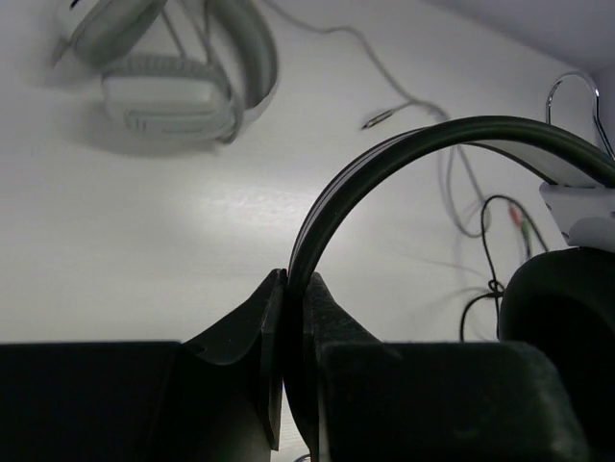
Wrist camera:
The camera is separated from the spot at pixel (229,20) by 0.429 m.
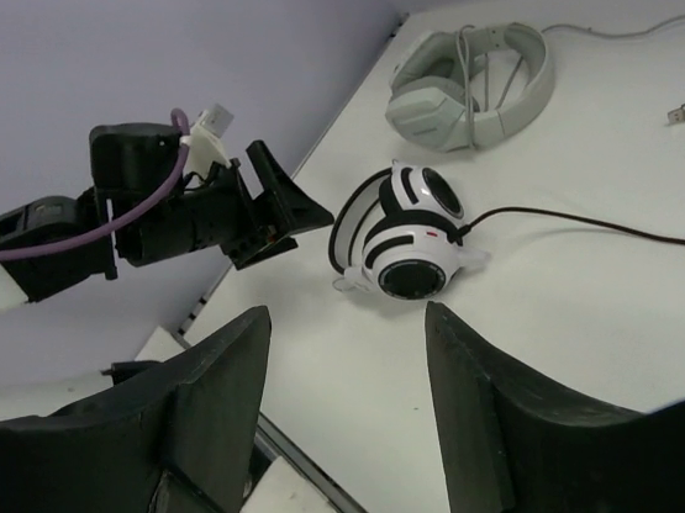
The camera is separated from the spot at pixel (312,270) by 0.657 m.
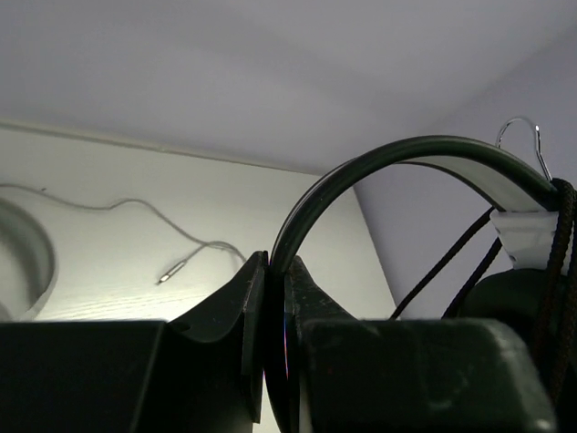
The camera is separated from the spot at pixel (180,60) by 0.498 m.
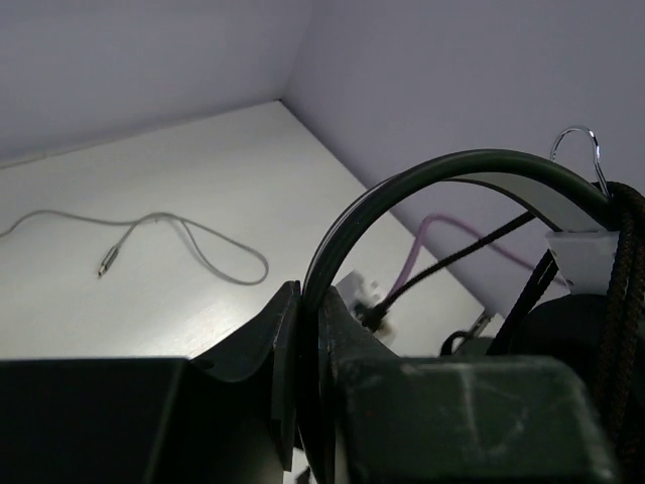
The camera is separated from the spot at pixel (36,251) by 0.556 m.
